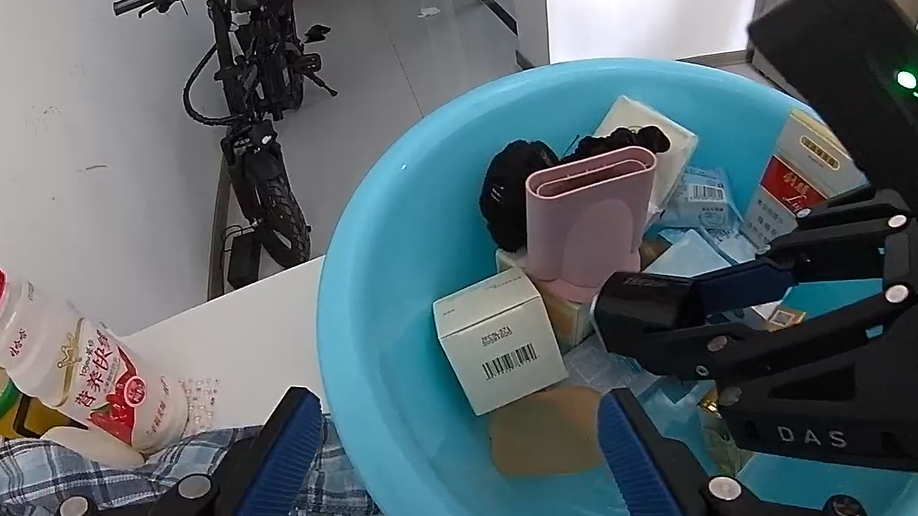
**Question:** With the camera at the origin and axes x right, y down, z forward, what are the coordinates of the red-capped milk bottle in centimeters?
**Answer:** (-22.0, 5.4, 19.5)

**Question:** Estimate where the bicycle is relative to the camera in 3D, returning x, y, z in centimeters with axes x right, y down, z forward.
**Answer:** (-58.0, -47.1, 113.0)

